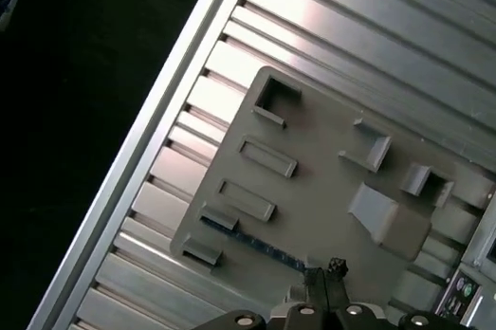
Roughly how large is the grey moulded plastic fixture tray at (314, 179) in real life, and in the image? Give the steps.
Real span ≈ 21.1 cm
Opposite edges: (271, 300), (369, 111)
Span in the image = √((369 - 271)² + (300 - 111)²) = 213 px
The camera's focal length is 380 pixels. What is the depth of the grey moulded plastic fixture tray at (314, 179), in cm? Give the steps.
Distance = focal length · real span / span in the image = 380 · 21.1 / 213 = 37.6 cm
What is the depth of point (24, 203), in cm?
120.7
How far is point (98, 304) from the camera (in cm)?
37.0
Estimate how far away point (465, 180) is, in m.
0.38
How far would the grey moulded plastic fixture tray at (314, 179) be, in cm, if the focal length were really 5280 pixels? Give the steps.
Distance = focal length · real span / span in the image = 5280 · 21.1 / 213 = 523.0 cm
